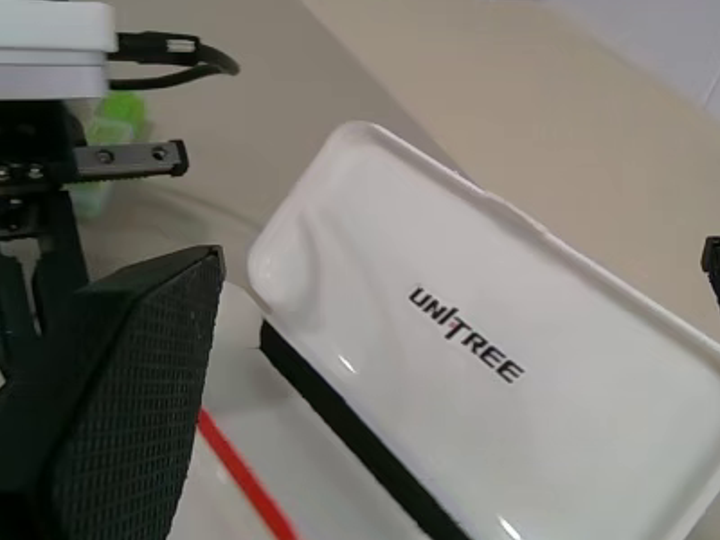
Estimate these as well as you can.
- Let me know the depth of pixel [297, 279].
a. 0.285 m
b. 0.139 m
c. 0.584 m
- a
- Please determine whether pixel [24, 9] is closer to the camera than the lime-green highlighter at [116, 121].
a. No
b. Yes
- b
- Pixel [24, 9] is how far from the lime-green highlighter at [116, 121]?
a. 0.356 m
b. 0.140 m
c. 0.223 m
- c
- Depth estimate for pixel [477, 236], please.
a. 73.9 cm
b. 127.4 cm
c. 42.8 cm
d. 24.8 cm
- d
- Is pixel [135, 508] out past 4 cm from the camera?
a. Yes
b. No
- a
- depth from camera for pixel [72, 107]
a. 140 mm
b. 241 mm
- b
